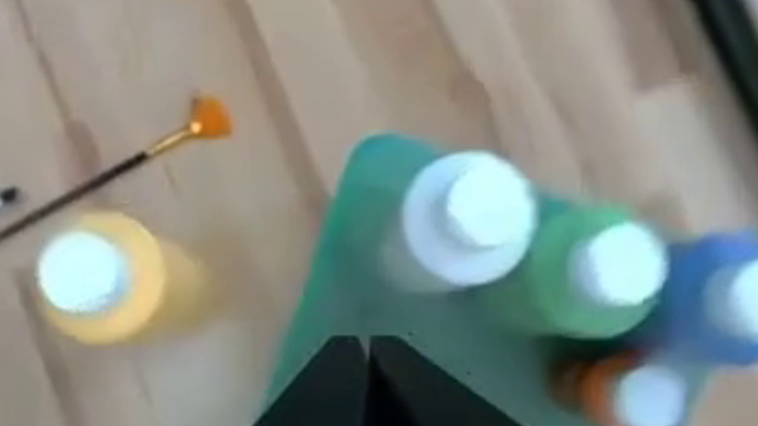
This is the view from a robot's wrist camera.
With x increasing toward the image's left edge, which of the green bottle at column 580, row 295 or the blue bottle at column 742, row 287 has the smaller x? -> The blue bottle.
If someone pokes the left side of the green bottle at column 580, row 295 from the camera's perspective, does it slide farther or closer with respect to the blue bottle at column 742, row 287? -> Closer.
